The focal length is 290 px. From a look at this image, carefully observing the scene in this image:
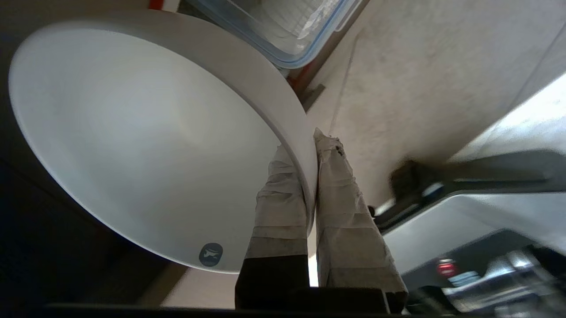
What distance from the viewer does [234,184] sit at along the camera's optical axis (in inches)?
6.54

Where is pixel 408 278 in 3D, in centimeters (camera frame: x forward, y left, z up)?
(55.2, -23.9, -23.2)

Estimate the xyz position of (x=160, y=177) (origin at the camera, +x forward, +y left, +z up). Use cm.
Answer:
(16.2, 7.1, -1.0)

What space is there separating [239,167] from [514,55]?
604 millimetres

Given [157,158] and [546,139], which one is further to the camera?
[546,139]

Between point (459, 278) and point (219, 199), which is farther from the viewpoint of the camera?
point (459, 278)

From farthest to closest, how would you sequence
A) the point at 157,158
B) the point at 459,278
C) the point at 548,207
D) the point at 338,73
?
the point at 338,73 → the point at 459,278 → the point at 548,207 → the point at 157,158

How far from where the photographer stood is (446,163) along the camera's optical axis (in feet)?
2.183

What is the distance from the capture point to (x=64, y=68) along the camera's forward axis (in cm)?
10.6

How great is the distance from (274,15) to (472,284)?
563 millimetres

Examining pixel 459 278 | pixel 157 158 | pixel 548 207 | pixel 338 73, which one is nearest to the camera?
pixel 157 158

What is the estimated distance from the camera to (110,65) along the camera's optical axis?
116mm

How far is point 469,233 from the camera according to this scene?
0.461 meters

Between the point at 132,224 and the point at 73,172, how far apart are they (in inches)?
1.57

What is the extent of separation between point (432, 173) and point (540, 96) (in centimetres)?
24.0

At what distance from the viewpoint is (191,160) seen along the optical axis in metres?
0.164

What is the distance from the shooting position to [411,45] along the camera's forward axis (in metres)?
0.571

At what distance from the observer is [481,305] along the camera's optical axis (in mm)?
515

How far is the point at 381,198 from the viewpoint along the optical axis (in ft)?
2.555

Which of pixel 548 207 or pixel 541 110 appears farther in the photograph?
pixel 541 110

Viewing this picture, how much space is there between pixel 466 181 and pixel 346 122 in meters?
0.317

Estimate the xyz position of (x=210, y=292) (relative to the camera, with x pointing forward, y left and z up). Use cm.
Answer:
(107.5, 28.8, -50.7)

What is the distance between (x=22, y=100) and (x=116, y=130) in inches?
1.67
